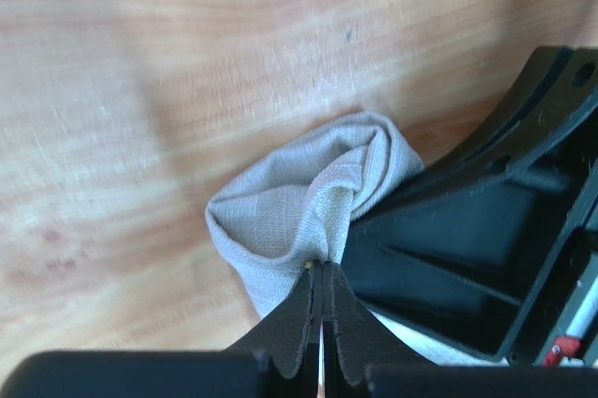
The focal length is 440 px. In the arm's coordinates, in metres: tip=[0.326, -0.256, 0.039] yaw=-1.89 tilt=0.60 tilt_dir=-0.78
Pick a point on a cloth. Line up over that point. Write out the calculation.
Cloth: at (284, 209)
Going straight down, the gripper lands at: (302, 242)
Gap right in the image ≈ -0.011 m
Gap up in the image ≈ 0.022 m
Image right, in the arm's axes = (cos(yaw), sin(yaw)) = (cos(-1.89), sin(-1.89)) = (-0.314, -0.949)
Image up, in the arm's axes = (-sin(yaw), cos(yaw)) = (0.949, -0.314)
Move = gap right × image right + gap up × image up = -0.011 × (-0.314, -0.949) + 0.022 × (0.949, -0.314) = (0.024, 0.004) m
Target = tip + move = (0.326, -0.256) + (0.024, 0.004) = (0.350, -0.252) m
Distance to move = √(0.024² + 0.004²) = 0.024 m
Lined up before the move (within 0.02 m)? 0.024 ≥ 0.02, so no
